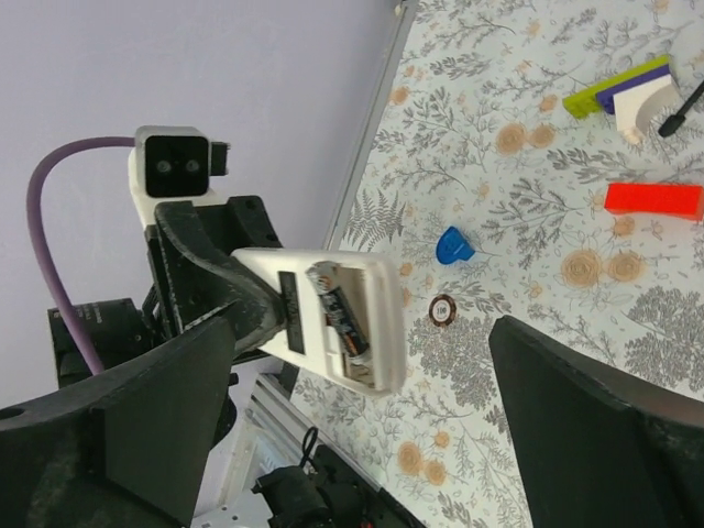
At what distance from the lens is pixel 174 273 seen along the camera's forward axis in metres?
0.269

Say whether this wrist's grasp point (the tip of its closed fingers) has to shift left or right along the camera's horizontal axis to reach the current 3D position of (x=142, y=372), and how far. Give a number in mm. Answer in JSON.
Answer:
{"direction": "left", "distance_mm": 47}

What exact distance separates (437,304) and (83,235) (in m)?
0.466

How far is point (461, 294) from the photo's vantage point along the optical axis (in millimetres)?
569

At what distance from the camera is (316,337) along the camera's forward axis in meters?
0.197

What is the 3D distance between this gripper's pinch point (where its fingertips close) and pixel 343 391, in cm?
56.5

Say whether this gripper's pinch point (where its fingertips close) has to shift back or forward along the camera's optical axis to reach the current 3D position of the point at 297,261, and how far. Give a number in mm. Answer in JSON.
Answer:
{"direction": "forward", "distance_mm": 51}

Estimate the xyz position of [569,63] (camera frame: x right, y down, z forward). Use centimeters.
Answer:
(24.2, -22.3, 52.2)

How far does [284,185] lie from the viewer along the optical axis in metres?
0.787

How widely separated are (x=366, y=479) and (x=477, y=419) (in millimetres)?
193

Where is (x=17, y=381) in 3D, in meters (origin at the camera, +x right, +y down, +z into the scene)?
(-0.436, 0.153, 0.623)

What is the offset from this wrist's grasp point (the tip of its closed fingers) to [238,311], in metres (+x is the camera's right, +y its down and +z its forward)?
(-0.059, 0.004, 0.088)

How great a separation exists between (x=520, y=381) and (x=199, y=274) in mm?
197

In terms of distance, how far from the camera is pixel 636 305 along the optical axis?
0.425 m

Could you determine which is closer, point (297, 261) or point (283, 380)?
point (297, 261)

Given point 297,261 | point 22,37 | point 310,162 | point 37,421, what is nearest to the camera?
point 37,421

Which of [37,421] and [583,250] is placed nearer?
[37,421]

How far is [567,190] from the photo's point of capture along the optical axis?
1.627 feet

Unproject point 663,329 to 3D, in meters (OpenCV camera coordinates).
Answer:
(0.273, 0.057, 0.405)

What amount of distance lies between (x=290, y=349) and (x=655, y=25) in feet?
1.612

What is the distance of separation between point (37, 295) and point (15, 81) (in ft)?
0.838

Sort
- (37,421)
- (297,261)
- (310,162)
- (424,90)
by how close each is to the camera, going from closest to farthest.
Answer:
(37,421) < (297,261) < (424,90) < (310,162)

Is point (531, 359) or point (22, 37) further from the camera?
point (22, 37)

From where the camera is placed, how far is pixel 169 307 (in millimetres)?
277

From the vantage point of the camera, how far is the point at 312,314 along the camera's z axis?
19.6 cm

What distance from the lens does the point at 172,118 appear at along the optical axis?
652 mm

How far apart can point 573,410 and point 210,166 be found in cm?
28.3
